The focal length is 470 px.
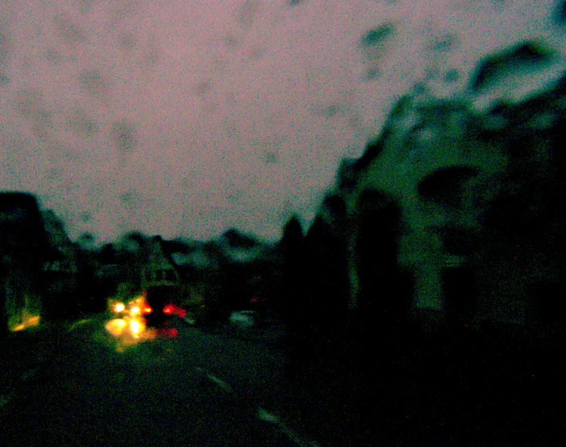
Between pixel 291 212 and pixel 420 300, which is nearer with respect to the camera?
pixel 291 212

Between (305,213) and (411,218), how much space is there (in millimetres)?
4600

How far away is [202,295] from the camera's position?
65771 mm

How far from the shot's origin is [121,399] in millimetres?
7210

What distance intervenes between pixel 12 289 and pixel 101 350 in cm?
758

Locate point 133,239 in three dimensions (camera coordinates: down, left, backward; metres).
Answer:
(1.84, 19.03, -58.34)

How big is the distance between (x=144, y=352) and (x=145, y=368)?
11.2 feet

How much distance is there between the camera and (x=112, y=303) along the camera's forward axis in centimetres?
5137

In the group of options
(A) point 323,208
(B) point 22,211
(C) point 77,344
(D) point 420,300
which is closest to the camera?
(C) point 77,344

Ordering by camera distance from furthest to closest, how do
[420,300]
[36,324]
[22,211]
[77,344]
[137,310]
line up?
1. [137,310]
2. [22,211]
3. [36,324]
4. [420,300]
5. [77,344]

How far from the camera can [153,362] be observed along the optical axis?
462 inches

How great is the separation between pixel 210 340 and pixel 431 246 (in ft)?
28.3

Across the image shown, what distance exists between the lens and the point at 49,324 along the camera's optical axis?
94.4 feet

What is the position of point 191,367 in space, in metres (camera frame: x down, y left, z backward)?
(3.39, 2.17, -10.78)

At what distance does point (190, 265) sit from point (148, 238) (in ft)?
31.2

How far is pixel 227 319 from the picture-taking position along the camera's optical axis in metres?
31.2

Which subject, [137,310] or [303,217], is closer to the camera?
[303,217]

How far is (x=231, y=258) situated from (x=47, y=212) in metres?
34.4

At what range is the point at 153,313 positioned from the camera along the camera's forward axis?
31.9 m

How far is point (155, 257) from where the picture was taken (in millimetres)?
54507

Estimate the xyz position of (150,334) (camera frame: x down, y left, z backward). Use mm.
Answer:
(5151, 6237, -21103)

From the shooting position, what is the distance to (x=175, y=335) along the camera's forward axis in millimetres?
20688

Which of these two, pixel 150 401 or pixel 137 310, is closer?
pixel 150 401
